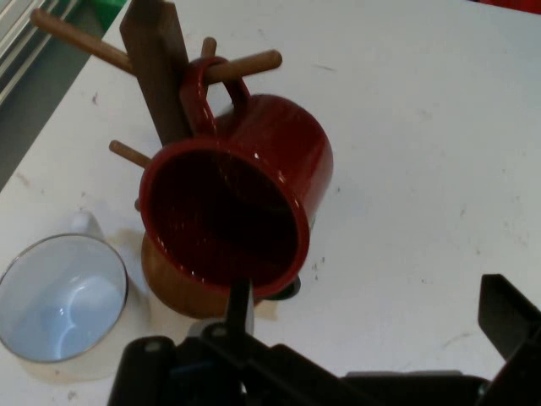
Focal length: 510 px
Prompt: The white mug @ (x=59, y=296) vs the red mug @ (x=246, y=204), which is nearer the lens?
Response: the red mug

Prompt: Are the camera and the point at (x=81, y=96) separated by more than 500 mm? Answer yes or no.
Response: yes

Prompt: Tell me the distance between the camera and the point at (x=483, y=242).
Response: roughly 524 mm

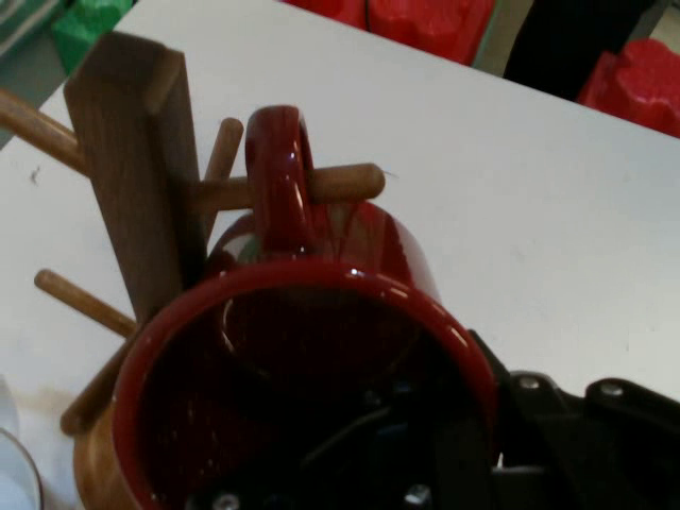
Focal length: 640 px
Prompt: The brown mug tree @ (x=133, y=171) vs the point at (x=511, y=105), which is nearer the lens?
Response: the brown mug tree @ (x=133, y=171)

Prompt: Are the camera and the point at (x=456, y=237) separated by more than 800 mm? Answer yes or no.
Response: no

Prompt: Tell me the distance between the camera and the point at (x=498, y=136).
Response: roughly 612 mm

